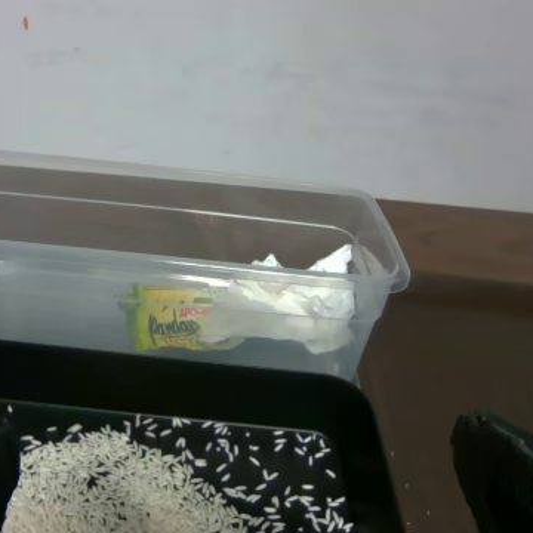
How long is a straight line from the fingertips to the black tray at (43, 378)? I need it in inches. Around 9.0 inches, I'd say.
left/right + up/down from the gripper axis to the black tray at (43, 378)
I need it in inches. Move 4.5 inches to the left and 4.6 inches down.
